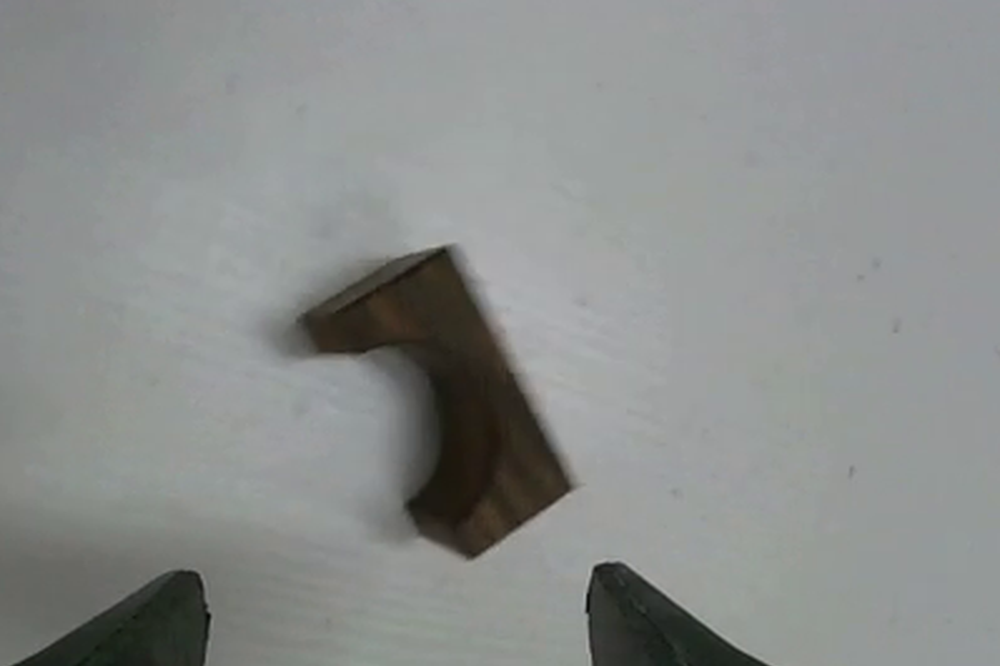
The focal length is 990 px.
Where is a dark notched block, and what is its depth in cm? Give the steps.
Location: (449, 404)
Opposite edges: (368, 276), (515, 529)
Apparent size = √((515 − 368)² + (529 − 276)²) = 293 px
True size ≈ 6.3 cm
Depth = focal length × true size ÷ apparent size = 990 × 6.3 ÷ 293 = 21.3 cm
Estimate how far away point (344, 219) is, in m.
0.21
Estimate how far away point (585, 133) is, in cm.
23.5
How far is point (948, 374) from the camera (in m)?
0.30
